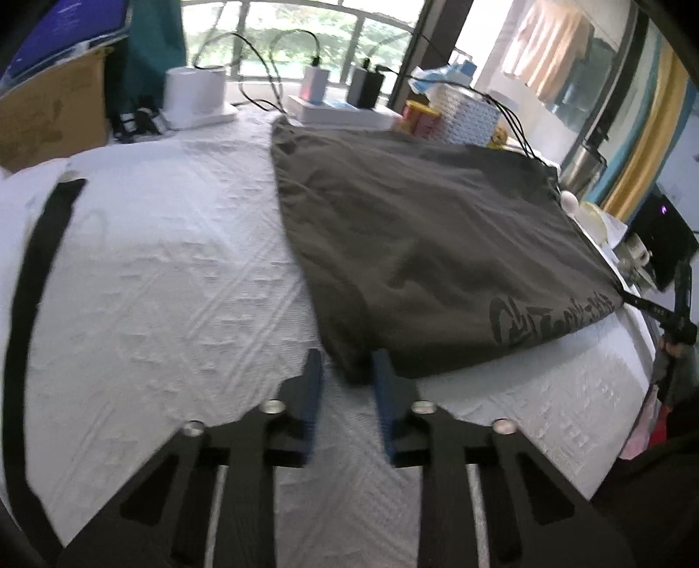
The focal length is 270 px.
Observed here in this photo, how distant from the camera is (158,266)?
0.443 feet

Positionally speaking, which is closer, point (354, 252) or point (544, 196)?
point (354, 252)

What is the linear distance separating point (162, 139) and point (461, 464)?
363mm

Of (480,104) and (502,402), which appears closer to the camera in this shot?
(502,402)

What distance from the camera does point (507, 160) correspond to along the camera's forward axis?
0.366 m

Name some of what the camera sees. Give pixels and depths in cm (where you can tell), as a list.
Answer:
- cardboard box [53,114]
- white textured cloth [175,271]: 13.7 cm
- white perforated basket [468,118]: 33.2 cm
- dark grey garment [420,245]: 17.4 cm

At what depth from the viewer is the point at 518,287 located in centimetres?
18.8

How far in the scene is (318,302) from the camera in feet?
0.459

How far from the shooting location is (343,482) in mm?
96

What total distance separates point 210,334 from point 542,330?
0.225 metres

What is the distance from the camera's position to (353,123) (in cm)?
36.4

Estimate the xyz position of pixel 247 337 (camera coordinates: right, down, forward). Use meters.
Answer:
(-0.050, 0.026, 0.128)

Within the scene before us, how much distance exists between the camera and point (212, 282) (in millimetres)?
141

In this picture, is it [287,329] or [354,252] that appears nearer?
[287,329]

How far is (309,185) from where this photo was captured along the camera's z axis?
0.210 metres

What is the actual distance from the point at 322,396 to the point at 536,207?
1.377ft

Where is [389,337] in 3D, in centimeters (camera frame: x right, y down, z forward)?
(2.1, 2.5, 12.9)

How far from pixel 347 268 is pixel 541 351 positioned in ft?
0.562
